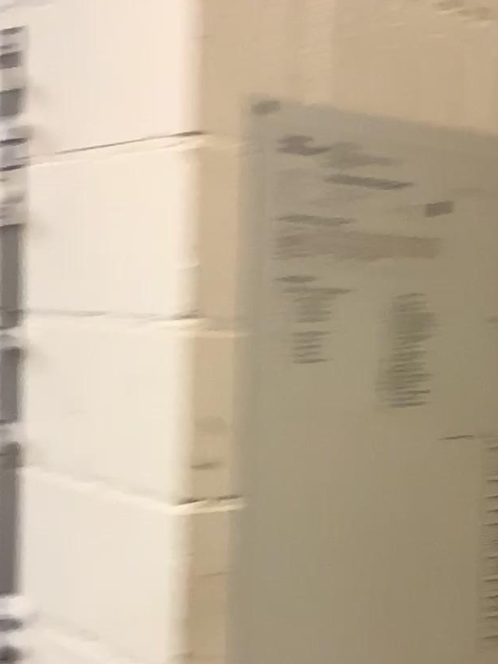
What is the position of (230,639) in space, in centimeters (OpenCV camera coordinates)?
(-2, 25, 105)

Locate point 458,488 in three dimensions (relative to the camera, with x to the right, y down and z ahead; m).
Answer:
(0.19, 0.14, 1.17)

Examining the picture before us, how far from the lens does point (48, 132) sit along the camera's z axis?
4.00ft

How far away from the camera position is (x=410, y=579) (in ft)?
3.76

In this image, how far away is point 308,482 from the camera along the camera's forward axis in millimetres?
1101

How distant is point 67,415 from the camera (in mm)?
1231

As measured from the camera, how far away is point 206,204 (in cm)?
112

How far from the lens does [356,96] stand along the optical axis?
3.60 feet

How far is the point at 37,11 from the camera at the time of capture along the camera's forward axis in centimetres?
131

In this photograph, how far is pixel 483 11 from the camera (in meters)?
1.18

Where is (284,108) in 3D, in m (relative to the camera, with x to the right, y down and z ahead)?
(0.03, -0.18, 1.07)

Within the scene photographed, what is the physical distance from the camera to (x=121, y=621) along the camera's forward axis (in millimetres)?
1194
